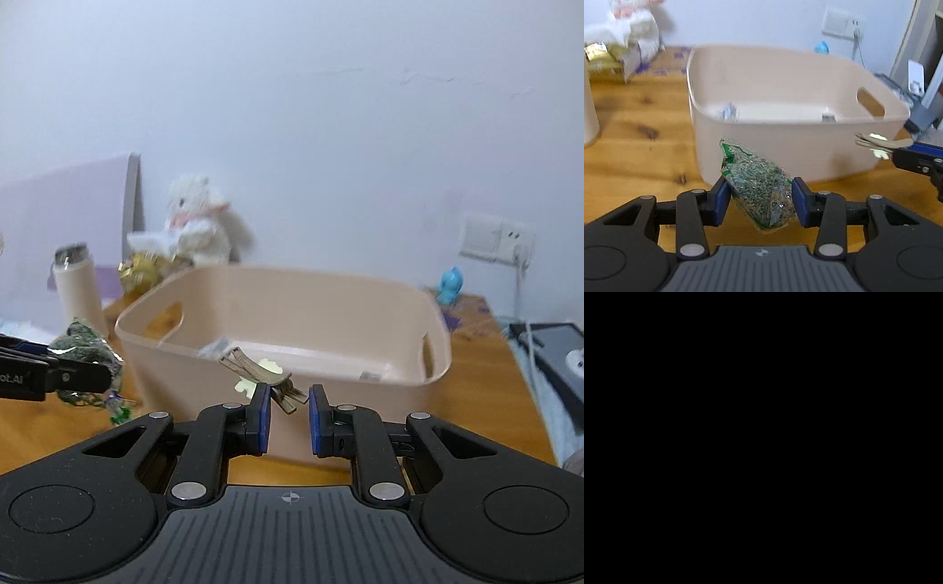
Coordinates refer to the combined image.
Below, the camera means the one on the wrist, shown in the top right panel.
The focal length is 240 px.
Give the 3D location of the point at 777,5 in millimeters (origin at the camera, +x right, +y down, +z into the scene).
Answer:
(43, -410, 606)

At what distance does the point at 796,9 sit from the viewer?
0.625 m

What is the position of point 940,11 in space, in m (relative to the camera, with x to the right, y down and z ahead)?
(0.736, -0.530, 0.644)

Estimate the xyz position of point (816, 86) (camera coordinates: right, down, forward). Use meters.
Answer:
(0.101, -0.112, 0.432)

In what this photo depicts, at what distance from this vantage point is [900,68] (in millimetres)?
849

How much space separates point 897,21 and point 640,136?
3.047ft

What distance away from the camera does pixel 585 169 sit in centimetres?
25.2

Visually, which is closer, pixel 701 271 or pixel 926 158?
pixel 701 271

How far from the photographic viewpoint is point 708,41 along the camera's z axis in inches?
25.00

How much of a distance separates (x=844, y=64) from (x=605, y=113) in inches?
17.50

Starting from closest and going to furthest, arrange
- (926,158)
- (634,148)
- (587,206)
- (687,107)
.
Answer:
(926,158) < (587,206) < (634,148) < (687,107)

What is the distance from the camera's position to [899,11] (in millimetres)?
683

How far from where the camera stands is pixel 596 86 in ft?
1.298

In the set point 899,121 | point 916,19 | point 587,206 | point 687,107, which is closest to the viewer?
point 587,206

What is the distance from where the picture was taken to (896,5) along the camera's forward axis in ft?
2.179

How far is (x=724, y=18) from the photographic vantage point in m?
0.599

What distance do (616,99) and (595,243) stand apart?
0.409 m

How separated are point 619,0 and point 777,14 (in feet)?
1.474

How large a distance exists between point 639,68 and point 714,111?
0.258 m

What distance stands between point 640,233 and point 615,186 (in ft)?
0.770

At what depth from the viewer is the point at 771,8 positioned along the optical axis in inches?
23.90

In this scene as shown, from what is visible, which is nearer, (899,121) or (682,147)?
(899,121)

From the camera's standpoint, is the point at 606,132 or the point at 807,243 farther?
the point at 606,132
